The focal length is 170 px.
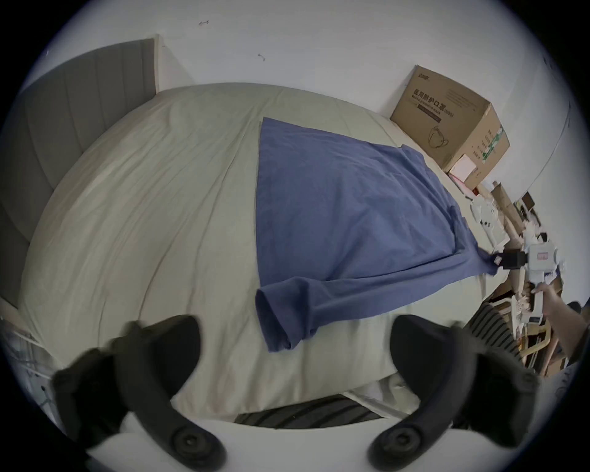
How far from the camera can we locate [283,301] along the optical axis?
0.521ft

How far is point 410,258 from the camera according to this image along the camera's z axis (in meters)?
0.231

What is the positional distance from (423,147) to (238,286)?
1130 millimetres

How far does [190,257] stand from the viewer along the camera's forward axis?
16.5 cm

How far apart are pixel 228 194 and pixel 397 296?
0.847ft

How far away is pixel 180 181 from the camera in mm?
215

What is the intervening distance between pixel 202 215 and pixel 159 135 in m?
0.291

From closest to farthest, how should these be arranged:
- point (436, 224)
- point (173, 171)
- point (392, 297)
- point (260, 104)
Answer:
point (392, 297)
point (173, 171)
point (436, 224)
point (260, 104)

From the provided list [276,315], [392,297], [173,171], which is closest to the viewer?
[276,315]

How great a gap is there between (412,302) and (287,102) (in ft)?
2.276

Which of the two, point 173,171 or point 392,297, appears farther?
point 173,171

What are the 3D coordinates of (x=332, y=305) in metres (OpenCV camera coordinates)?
(0.038, 0.069, 0.164)

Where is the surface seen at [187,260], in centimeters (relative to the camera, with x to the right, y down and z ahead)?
(-11.3, 2.5, 16.2)

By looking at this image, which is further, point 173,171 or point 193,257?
point 173,171

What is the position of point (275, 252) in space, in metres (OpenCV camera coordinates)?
(-0.022, 0.017, 0.193)

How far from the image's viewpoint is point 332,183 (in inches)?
11.08

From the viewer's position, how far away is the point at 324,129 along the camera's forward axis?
418 millimetres

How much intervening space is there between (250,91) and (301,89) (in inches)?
14.27

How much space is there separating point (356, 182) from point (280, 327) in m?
0.274

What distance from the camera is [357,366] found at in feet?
0.465

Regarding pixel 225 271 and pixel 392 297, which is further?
pixel 392 297

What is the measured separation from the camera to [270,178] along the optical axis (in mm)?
255

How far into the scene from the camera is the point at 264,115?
401mm
